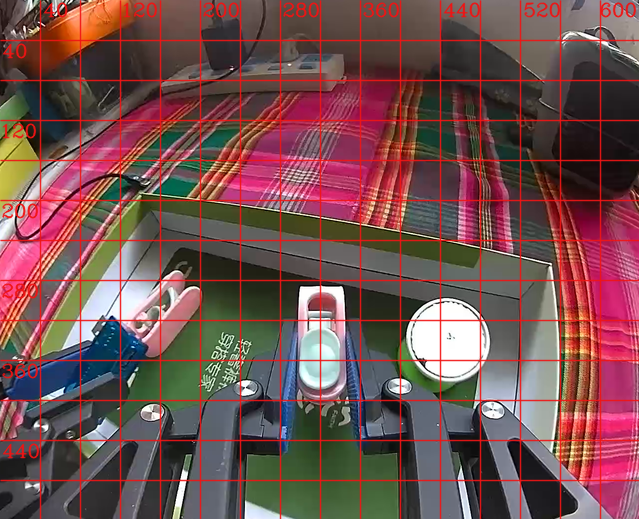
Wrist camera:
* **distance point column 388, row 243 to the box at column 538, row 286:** 8 centimetres
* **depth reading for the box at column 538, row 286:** 12 centimetres
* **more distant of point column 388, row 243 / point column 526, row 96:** Point column 526, row 96
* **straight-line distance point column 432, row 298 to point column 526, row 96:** 30 centimetres
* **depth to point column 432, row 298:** 15 centimetres
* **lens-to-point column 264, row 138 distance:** 25 centimetres
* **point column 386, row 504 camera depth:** 10 centimetres
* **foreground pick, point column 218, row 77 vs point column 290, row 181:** Point column 290, row 181
